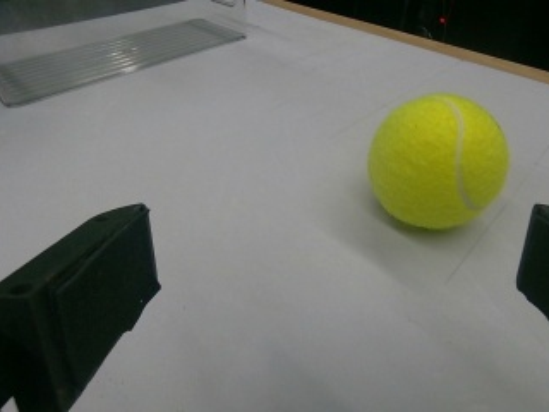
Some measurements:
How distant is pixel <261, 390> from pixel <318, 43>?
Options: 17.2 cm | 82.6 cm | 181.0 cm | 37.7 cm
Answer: 37.7 cm
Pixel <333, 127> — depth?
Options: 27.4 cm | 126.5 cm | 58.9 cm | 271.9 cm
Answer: 27.4 cm
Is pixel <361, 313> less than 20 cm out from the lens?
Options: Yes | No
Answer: Yes
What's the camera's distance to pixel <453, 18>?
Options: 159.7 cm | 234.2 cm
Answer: 159.7 cm
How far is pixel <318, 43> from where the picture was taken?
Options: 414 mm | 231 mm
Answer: 414 mm
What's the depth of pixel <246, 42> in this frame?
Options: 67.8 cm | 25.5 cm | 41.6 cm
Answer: 41.6 cm
